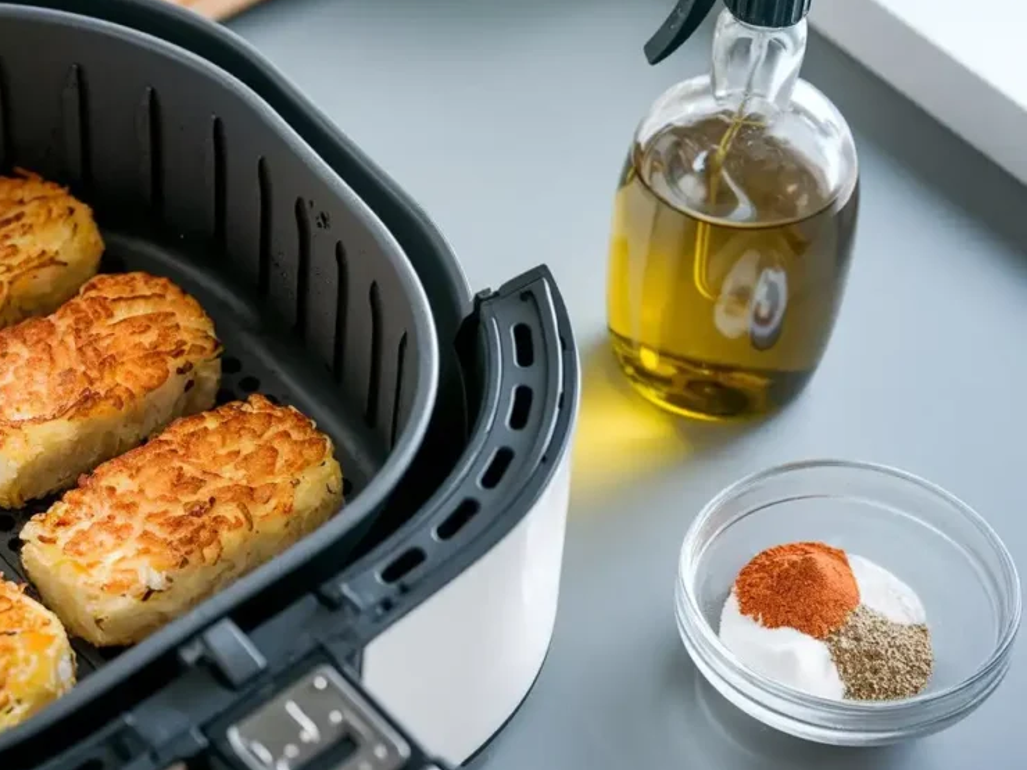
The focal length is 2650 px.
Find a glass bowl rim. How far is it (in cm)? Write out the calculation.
Position in the image: (832, 702)
Edge pixels: (677, 566), (1016, 629)
Size in pixels = sqrt((1016 - 677)^2 + (629 - 566)^2) = 345 px
Physical size ≈ 8.9 cm
Depth = focal length * physical size / size in pixels = 2650 * 8.9 / 345 = 68.4 cm
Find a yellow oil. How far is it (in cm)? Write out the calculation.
Position in the image: (725, 267)
Edge pixels: (714, 418), (736, 115)
Size in pixels = sqrt((736 - 714)^2 + (418 - 115)^2) = 304 px
Physical size ≈ 8.4 cm
Depth = focal length * physical size / size in pixels = 2650 * 8.4 / 304 = 73.2 cm
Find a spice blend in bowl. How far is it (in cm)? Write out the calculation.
Position in the image: (827, 625)
Edge pixels: (730, 594), (931, 662)
Size in pixels = sqrt((931 - 730)^2 + (662 - 594)^2) = 212 px
Physical size ≈ 5.6 cm
Depth = focal length * physical size / size in pixels = 2650 * 5.6 / 212 = 70.0 cm
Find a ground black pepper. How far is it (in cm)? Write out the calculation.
Position in the image: (881, 658)
Edge pixels: (826, 638), (931, 673)
Size in pixels = sqrt((931 - 826)^2 + (673 - 638)^2) = 111 px
Physical size ≈ 2.9 cm
Depth = focal length * physical size / size in pixels = 2650 * 2.9 / 111 = 69.2 cm
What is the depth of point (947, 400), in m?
0.78
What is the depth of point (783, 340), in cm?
74.7
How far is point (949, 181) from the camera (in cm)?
84.8
